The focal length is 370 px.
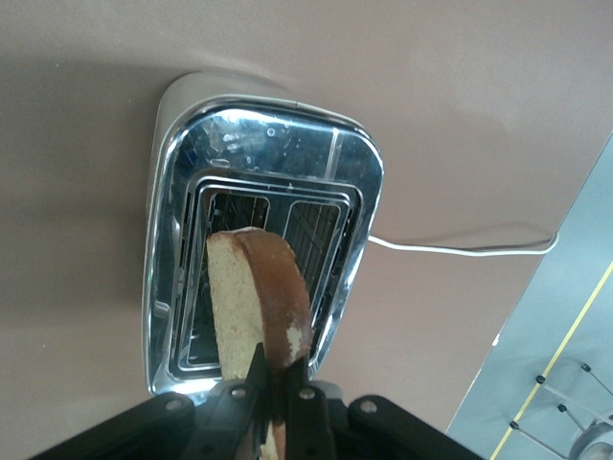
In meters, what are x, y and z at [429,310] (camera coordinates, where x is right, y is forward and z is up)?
(0.208, 0.637, -0.135)

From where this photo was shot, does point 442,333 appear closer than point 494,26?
No

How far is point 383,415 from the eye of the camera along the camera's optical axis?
105mm

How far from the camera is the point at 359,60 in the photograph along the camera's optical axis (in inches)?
15.90

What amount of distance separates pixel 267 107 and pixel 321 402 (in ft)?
0.544

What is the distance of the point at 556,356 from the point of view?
106.38 inches

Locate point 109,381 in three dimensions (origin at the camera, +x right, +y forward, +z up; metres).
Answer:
(-0.257, 0.475, -0.194)

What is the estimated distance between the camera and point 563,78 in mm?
514

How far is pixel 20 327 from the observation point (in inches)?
15.84

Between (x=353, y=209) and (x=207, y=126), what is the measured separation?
11.5 centimetres

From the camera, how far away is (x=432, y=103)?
0.459m

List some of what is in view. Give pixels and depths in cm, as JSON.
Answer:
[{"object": "bread", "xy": [253, 302], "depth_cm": 15.7}]

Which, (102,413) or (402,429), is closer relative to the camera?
(402,429)

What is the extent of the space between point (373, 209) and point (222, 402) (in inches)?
7.38

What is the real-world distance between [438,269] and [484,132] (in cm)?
22.1

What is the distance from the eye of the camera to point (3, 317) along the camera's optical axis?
391mm

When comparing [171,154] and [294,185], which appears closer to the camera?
[171,154]

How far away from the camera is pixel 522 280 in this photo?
2.278 feet
